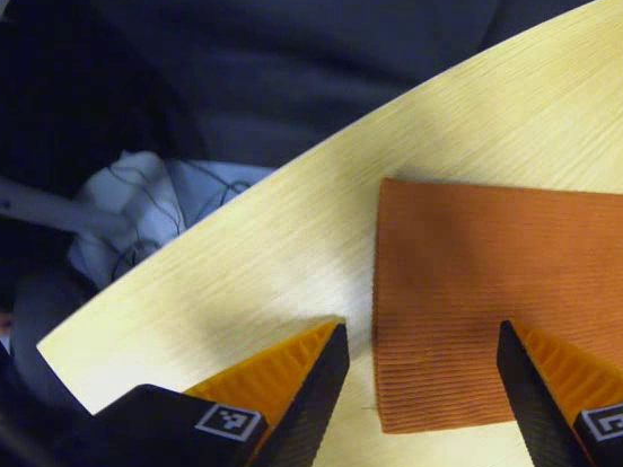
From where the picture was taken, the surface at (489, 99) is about 5.9 inches away.
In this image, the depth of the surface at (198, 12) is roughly 20.7 inches.
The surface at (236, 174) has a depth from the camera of 36.5 inches.
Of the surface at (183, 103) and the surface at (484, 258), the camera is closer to the surface at (484, 258).
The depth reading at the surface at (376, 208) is 6.0 inches.
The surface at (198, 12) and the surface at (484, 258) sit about 26.2 inches from each other.
